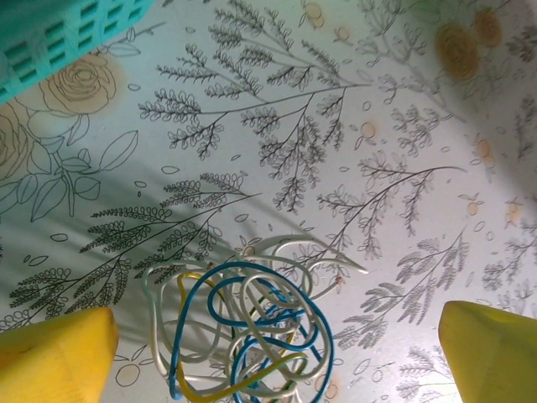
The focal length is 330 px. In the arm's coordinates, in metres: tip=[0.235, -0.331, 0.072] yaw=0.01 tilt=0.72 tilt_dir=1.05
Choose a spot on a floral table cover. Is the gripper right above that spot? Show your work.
Floral table cover: pixel (367, 126)
Going straight down, the gripper lands at: (236, 302)
Error right in the picture ≈ 0.077 m
Error up in the picture ≈ 0.086 m
Picture right, in the arm's axes = (cos(yaw), sin(yaw)) = (cos(0.01), sin(0.01)) = (1.000, 0.010)
Picture up, in the arm's axes = (-sin(yaw), cos(yaw)) = (-0.010, 1.000)
Move = error right × picture right + error up × picture up = 0.077 × (1.000, 0.010) + 0.086 × (-0.010, 1.000) = (0.076, 0.087) m
Goal = tip + move = (0.235, -0.331) + (0.076, 0.087) = (0.311, -0.244) m
Distance to move = √(0.076² + 0.087²) = 0.116 m
Lined up (within 0.02 m)? 0.116 ≥ 0.02, so no
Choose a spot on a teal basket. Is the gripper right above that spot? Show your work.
Teal basket: pixel (45, 34)
Going straight down, the gripper lands at: (236, 302)
Error right in the picture ≈ -0.065 m
Error up in the picture ≈ 0.081 m
Picture right, in the arm's axes = (cos(yaw), sin(yaw)) = (cos(0.01), sin(0.01)) = (1.000, 0.010)
Picture up, in the arm's axes = (-sin(yaw), cos(yaw)) = (-0.010, 1.000)
Move = error right × picture right + error up × picture up = -0.065 × (1.000, 0.010) + 0.081 × (-0.010, 1.000) = (-0.066, 0.080) m
Goal = tip + move = (0.235, -0.331) + (-0.066, 0.080) = (0.169, -0.251) m
Distance to move = √((-0.066)² + 0.080²) = 0.104 m
Lined up (within 0.02 m)? 0.104 ≥ 0.02, so no
